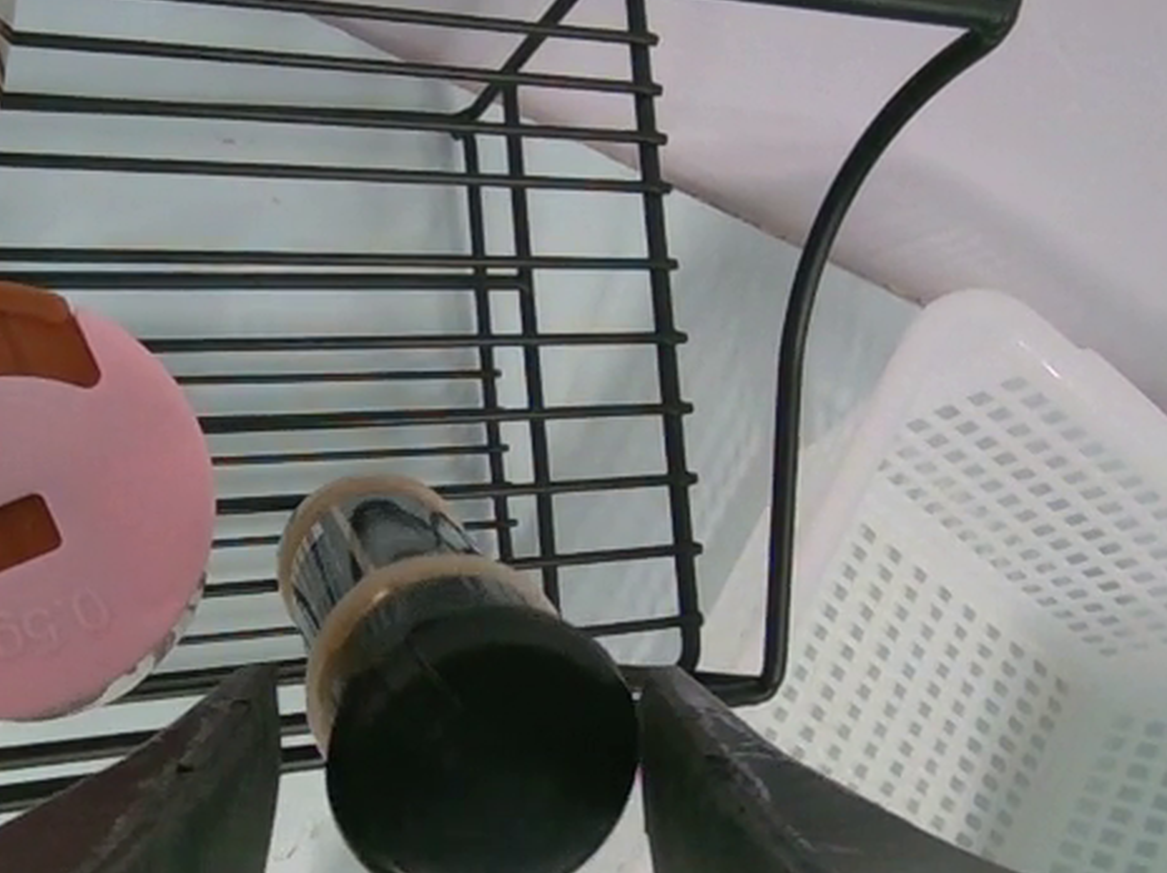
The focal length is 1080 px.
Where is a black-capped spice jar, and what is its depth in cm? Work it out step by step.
Pixel: (468, 696)
Opposite edges: (309, 720), (601, 647)
Size in the image = √((601 − 309)² + (720 − 647)²) = 301 px
Physical size ≈ 3.7 cm
Depth = focal length × physical size ÷ size in the image = 1080 × 3.7 ÷ 301 = 13.3 cm
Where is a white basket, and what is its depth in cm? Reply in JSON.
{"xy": [1087, 683], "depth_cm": 48.4}
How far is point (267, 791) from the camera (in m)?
0.134
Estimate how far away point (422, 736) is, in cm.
12.4
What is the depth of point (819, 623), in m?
0.444
